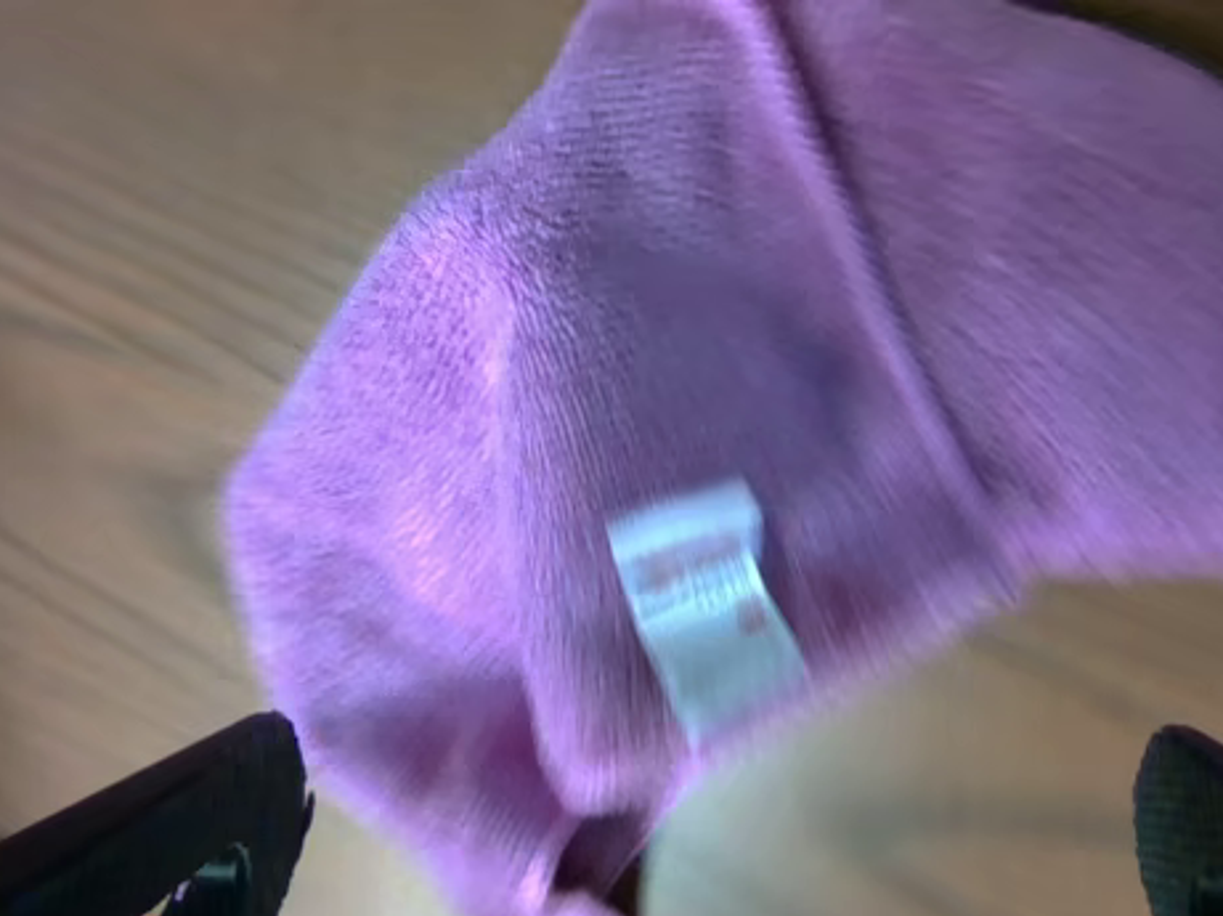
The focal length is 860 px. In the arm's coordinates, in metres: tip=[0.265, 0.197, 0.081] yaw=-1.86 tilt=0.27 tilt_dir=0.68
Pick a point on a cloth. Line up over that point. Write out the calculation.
Cloth: pixel (887, 256)
Going straight down, the gripper lands at: (790, 578)
Error right in the picture ≈ 0.013 m
Error up in the picture ≈ 0.055 m
Picture right, in the arm's axes = (cos(yaw), sin(yaw)) = (cos(-1.86), sin(-1.86)) = (-0.285, -0.958)
Picture up, in the arm's axes = (-sin(yaw), cos(yaw)) = (0.958, -0.285)
Move = error right × picture right + error up × picture up = 0.013 × (-0.285, -0.958) + 0.055 × (0.958, -0.285) = (0.049, -0.028) m
Target = tip + move = (0.265, 0.197) + (0.049, -0.028) = (0.314, 0.169) m
Distance to move = √(0.049² + (-0.028)²) = 0.056 m
Lined up to begin with (within 0.02 m)? 0.056 ≥ 0.02, so no
